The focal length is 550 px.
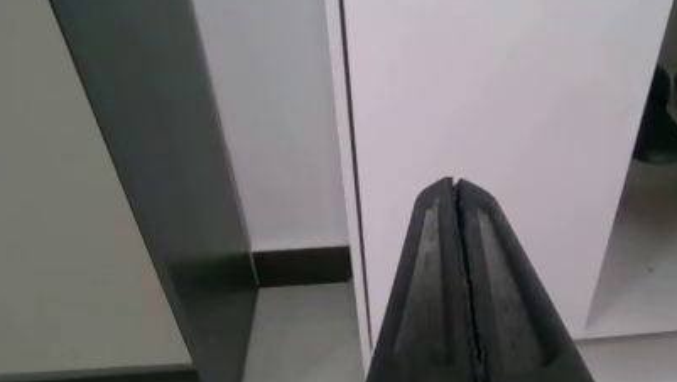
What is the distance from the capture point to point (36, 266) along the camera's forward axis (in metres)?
0.529

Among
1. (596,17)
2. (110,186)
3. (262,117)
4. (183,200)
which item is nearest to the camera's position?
(596,17)

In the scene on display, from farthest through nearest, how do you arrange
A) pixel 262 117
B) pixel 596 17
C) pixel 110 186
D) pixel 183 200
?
pixel 262 117 > pixel 183 200 > pixel 110 186 > pixel 596 17

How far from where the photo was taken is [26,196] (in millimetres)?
483

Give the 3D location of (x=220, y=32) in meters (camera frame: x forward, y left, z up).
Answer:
(0.667, 0.131, 0.178)

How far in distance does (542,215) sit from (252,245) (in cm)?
47.6

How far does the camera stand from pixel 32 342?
0.591 m

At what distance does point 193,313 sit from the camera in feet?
1.934

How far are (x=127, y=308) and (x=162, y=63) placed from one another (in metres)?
0.234

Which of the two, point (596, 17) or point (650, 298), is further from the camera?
point (650, 298)

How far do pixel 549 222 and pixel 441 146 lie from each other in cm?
13.7

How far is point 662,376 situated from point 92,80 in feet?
2.252

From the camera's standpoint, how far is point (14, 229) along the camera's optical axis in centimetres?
50.4

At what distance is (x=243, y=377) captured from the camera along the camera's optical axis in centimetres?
76.9

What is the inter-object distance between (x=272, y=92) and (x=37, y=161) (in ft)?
0.997

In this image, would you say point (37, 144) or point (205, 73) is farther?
point (205, 73)

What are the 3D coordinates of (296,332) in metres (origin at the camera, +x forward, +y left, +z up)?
(0.814, 0.060, -0.204)

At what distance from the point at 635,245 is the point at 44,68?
65.5 cm

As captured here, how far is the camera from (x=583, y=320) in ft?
1.893

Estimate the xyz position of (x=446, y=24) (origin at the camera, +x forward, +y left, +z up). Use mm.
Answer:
(389, -75, 115)

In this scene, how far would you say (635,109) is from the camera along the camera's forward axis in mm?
428

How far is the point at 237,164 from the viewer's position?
77.0 cm

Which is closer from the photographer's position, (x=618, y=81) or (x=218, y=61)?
(x=618, y=81)
